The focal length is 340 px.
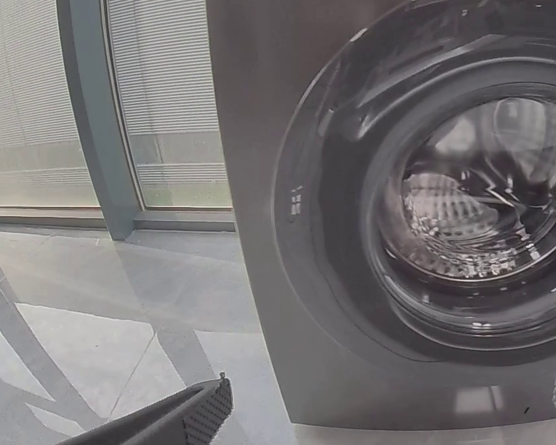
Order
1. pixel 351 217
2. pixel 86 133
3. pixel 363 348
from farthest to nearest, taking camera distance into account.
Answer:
1. pixel 86 133
2. pixel 363 348
3. pixel 351 217

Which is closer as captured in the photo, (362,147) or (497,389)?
(362,147)

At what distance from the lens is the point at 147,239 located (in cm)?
133.3

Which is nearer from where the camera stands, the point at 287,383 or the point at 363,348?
the point at 363,348

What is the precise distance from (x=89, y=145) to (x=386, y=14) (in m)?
1.204

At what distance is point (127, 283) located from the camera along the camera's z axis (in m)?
1.104

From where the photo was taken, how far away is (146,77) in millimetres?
1151

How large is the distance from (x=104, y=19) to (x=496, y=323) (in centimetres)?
140.1

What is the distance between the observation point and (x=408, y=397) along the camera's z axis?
1.605 ft

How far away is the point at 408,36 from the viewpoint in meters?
0.225

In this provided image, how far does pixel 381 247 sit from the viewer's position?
1.207ft

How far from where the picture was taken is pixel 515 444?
18.52 inches

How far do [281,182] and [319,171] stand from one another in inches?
1.42

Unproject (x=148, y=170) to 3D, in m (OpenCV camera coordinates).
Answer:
(-0.501, -0.193, 1.338)

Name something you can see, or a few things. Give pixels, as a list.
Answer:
- machine (493, 127)

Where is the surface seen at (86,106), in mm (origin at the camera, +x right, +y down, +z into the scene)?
(-652, -367, 1096)

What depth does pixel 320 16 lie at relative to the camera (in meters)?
0.260

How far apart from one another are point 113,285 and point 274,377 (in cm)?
64.5
